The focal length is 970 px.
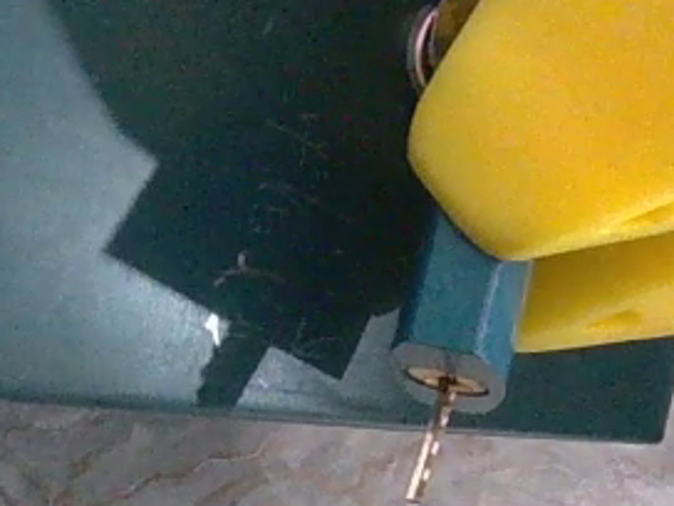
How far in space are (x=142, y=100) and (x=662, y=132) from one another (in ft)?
0.15

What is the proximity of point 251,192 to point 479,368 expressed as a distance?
0.094ft

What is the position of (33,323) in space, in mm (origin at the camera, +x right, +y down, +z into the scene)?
(-26, 6, 83)

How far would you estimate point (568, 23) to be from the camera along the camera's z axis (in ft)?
0.21

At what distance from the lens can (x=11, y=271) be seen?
0.268ft

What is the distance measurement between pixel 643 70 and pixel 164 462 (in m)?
0.17

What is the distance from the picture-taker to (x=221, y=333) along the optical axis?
9.4cm

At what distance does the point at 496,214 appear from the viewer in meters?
0.08

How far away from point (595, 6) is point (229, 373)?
49mm

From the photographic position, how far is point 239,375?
9.5 centimetres

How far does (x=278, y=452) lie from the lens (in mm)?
237

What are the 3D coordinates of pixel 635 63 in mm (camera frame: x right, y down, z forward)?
(19, -12, 63)

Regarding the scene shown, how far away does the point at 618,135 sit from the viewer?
0.07 metres

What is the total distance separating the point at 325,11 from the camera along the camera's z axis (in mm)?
100

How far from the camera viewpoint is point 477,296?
0.269 ft

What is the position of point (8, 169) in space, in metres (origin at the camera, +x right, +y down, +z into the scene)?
(-0.027, -0.007, 0.081)
